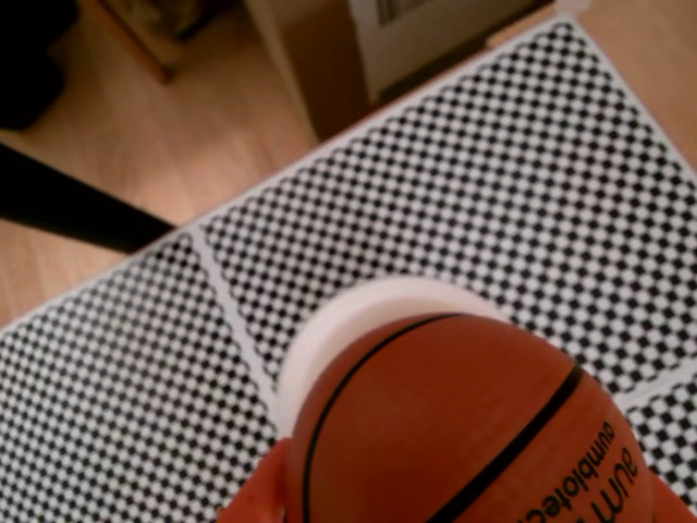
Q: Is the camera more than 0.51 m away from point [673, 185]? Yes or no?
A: No.
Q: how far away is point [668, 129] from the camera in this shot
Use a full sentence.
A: From the look of it, point [668, 129] is 0.240 m from the camera.
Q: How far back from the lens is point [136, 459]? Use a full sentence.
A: The depth of point [136, 459] is 0.257 m.
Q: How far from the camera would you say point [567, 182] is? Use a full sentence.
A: From the look of it, point [567, 182] is 0.240 m from the camera.
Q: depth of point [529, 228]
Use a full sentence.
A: The depth of point [529, 228] is 0.239 m.
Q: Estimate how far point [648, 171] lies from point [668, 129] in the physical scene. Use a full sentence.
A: Between point [668, 129] and point [648, 171], the distance is 0.035 m.
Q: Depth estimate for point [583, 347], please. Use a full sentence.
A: The camera sees point [583, 347] at a depth of 0.225 m.
